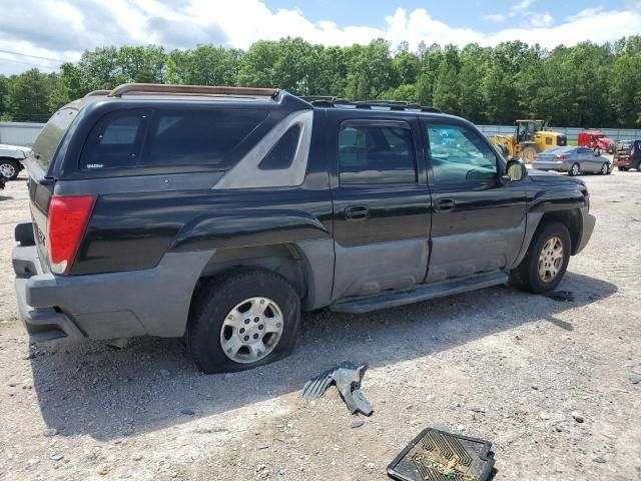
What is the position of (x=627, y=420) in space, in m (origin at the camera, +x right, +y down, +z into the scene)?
(2.00, 1.17, 3.41)

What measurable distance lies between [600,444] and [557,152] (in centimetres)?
2300

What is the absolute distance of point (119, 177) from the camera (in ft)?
10.7

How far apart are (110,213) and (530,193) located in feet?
13.4

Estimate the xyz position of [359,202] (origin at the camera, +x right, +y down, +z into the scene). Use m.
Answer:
(0.30, -0.30, 4.13)

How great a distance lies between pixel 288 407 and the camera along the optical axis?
11.3ft

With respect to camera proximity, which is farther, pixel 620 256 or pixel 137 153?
pixel 620 256

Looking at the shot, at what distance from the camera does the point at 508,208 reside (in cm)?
519

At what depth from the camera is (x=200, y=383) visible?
3707mm

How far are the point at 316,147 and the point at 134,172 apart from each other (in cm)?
137

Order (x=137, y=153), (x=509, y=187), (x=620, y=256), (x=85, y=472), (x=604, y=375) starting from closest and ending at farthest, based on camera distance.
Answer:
(x=85, y=472)
(x=137, y=153)
(x=604, y=375)
(x=509, y=187)
(x=620, y=256)

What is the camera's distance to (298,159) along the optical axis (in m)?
3.91

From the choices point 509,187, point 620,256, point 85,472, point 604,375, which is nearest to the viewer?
point 85,472

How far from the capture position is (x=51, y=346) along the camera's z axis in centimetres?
423

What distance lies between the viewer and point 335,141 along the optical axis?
161 inches

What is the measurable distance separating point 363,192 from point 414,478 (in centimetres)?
217

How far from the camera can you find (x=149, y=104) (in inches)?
134

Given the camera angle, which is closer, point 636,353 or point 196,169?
point 196,169

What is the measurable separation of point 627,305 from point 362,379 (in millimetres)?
3554

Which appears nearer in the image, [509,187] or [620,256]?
[509,187]

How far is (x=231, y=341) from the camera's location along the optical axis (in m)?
3.78

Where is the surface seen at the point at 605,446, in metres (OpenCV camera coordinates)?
(1.70, 1.23, 3.12)

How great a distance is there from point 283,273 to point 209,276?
0.62 metres
